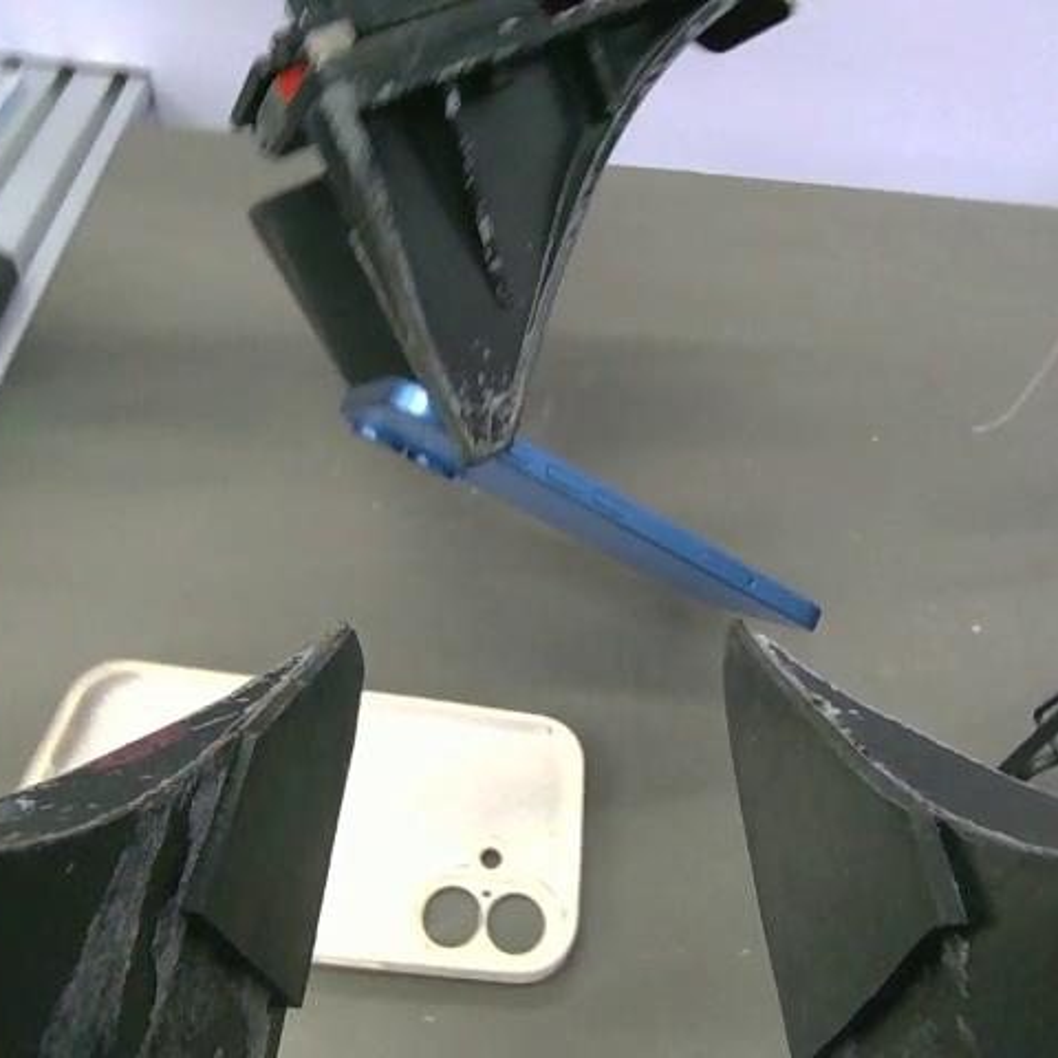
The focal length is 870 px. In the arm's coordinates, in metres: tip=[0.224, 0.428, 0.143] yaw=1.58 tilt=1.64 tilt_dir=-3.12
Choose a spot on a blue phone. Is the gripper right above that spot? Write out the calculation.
Blue phone: pixel (386, 408)
Where the gripper would land: (482, 912)
Error right in the picture ~ -0.038 m
Error up in the picture ~ 0.085 m
Picture right, in the arm's axes = (cos(yaw), sin(yaw)) = (cos(1.58), sin(1.58)) = (-0.009, 1.000)
Picture up, in the arm's axes = (-sin(yaw), cos(yaw)) = (-1.000, -0.009)
Move = error right * picture right + error up * picture up = -0.038 * (-0.009, 1.000) + 0.085 * (-1.000, -0.009) = (-0.085, -0.039) m
Target = tip + move = (0.224, 0.428) + (-0.085, -0.039) = (0.139, 0.389) m
Length of the move = sqrt((-0.085)**2 + (-0.039)**2) = 0.094 m
Lined up (within 0.02 m)? 0.094 >= 0.02, so no
